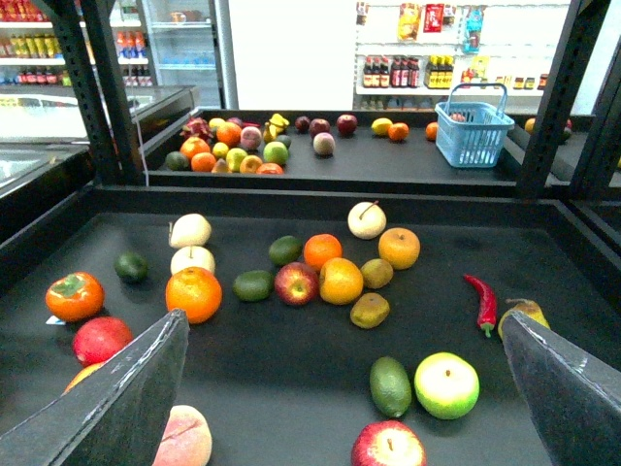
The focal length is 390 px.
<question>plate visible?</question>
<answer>Nope.</answer>
<question>Do you see a red chilli anywhere?</question>
<answer>Yep.</answer>
<question>Does the surface at [228, 353] or the surface at [616, 124] sit farther from the camera?</question>
<answer>The surface at [616, 124] is further.</answer>
<question>Which of these is closer to the viewer: the surface at [202, 338] or the green apple at [446, 385]?</question>
<answer>the green apple at [446, 385]</answer>
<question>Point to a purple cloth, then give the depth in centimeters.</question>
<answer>I can't answer that: there isn't a purple cloth in the photo.</answer>
